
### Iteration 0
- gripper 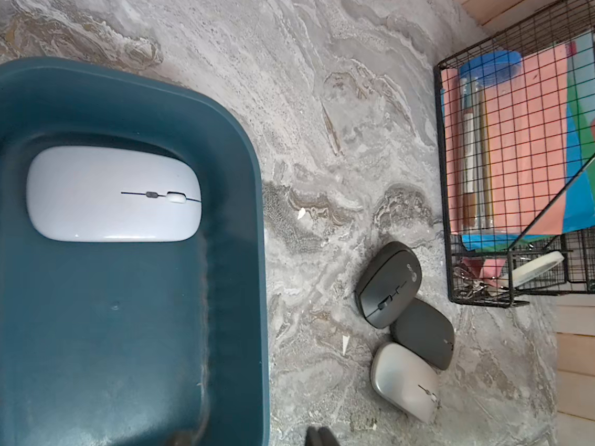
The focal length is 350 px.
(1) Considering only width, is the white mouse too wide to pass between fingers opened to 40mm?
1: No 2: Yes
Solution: 2
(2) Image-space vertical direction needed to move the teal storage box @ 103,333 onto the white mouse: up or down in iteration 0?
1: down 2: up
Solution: 2

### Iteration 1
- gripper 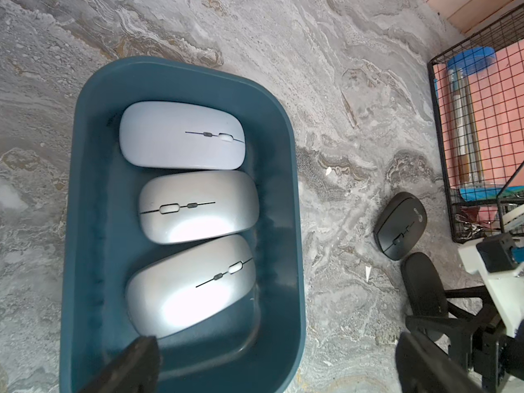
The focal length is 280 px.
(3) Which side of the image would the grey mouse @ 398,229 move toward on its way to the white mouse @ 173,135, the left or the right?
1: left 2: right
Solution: 1
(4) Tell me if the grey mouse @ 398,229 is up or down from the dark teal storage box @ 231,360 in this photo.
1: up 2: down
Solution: 1
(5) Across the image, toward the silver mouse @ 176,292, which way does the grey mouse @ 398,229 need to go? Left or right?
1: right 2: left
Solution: 2
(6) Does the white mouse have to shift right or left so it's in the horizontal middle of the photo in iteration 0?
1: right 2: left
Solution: 1
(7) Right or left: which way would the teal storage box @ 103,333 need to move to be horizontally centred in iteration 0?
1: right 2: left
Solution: 1
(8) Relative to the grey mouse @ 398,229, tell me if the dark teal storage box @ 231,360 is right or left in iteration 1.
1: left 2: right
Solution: 1
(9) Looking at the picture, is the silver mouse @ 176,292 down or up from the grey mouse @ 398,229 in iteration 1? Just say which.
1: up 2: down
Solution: 2
